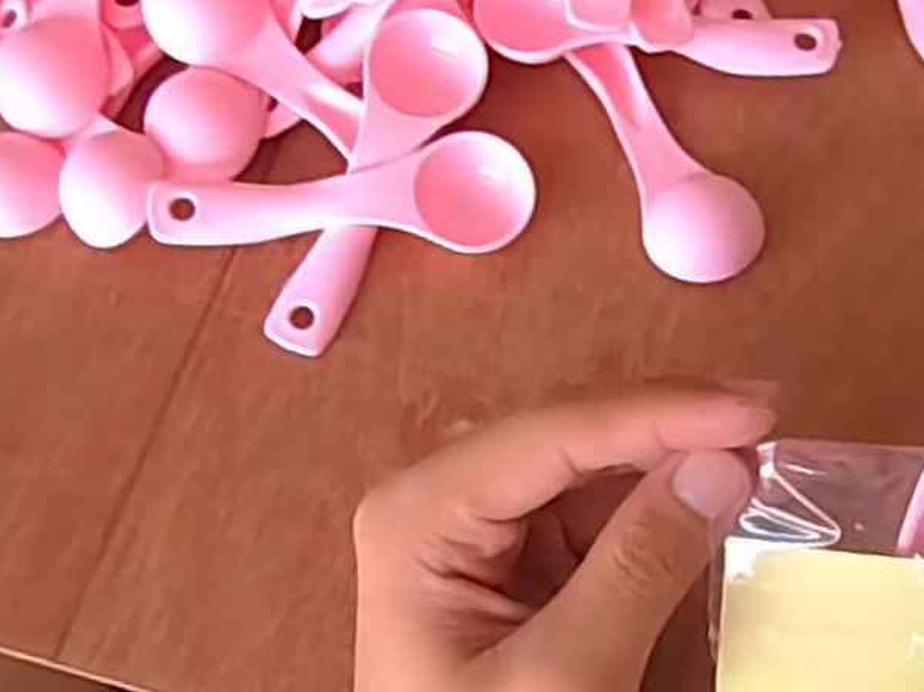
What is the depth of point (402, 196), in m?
0.327
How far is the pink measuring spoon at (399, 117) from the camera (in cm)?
33.8
